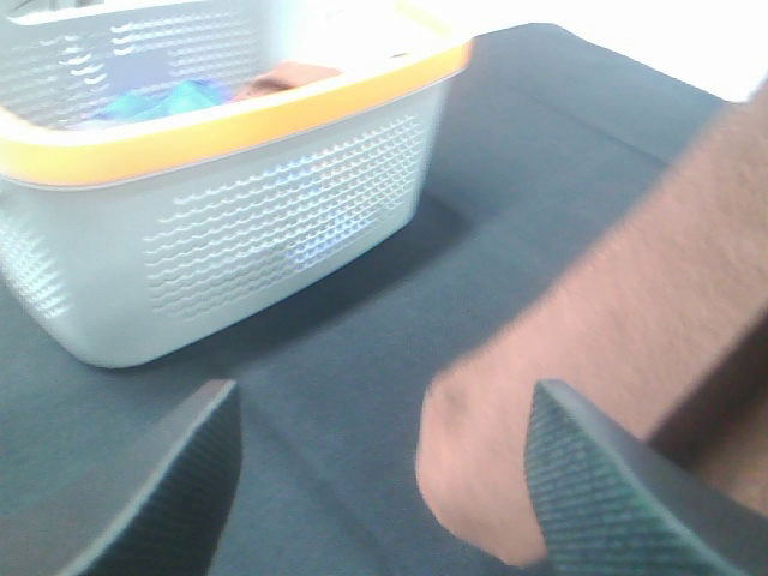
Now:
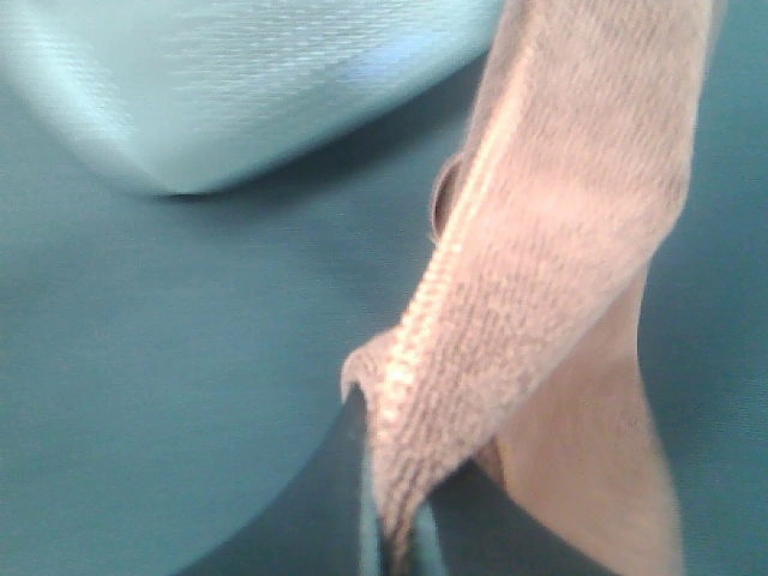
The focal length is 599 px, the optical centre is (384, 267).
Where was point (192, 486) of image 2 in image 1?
out of view
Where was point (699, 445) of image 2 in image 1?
out of view
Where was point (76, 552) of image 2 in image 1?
out of view
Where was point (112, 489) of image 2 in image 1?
out of view
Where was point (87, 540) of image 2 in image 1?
out of view
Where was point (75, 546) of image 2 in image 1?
out of view
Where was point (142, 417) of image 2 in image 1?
out of view
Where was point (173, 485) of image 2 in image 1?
out of view
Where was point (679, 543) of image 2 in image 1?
out of view
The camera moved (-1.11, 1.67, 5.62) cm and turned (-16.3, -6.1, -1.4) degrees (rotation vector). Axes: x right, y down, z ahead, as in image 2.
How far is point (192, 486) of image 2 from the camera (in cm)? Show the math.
Match in image 1: out of view, so can't triangulate
Depth ≈ 27.9 cm
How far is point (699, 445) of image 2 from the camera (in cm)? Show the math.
Match in image 1: out of view, so can't triangulate
Depth ≈ 30.7 cm
